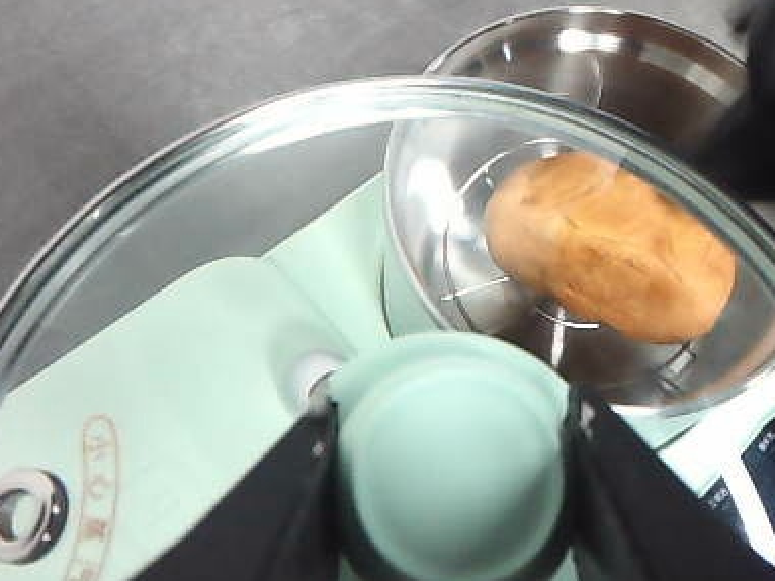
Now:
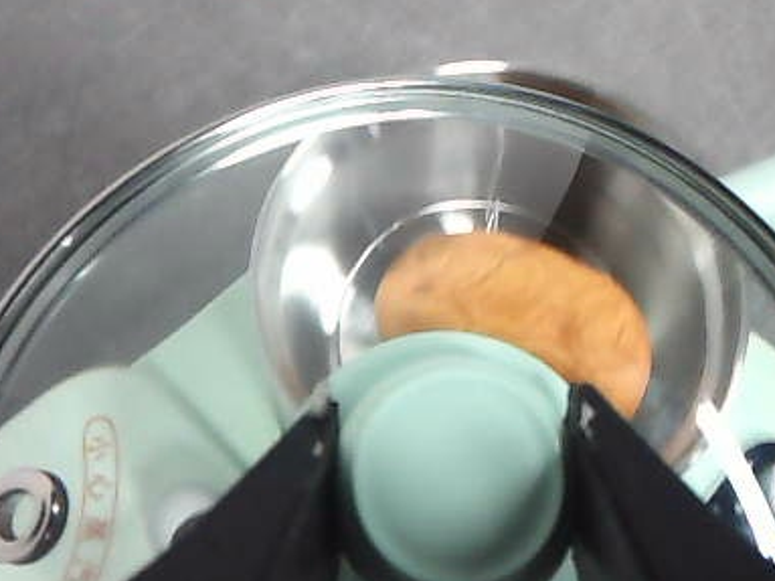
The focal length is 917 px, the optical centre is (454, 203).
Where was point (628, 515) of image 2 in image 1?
on the gripper
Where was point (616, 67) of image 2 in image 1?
[700, 33]
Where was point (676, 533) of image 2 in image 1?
on the gripper
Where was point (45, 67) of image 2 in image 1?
out of view
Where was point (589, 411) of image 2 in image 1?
on the gripper
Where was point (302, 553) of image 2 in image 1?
on the gripper
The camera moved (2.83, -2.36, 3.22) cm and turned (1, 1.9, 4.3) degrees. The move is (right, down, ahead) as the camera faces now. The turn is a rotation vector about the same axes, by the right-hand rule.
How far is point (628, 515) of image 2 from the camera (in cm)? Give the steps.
In image 1: it moves with the camera, so can't triangulate
Estimated depth ~ 8.8 cm
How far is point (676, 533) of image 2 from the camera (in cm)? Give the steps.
In image 1: it moves with the camera, so can't triangulate
Estimated depth ~ 8.4 cm
